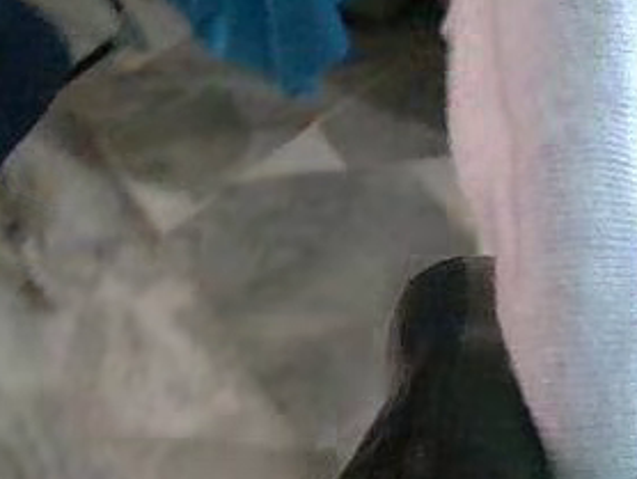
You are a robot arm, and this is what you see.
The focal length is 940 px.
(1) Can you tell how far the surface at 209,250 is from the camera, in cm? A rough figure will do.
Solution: 112 cm.
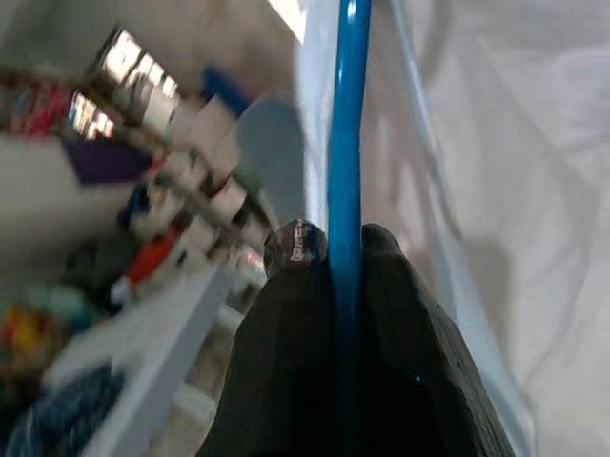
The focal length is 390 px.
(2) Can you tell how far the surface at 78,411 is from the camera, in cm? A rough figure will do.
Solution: 55 cm.
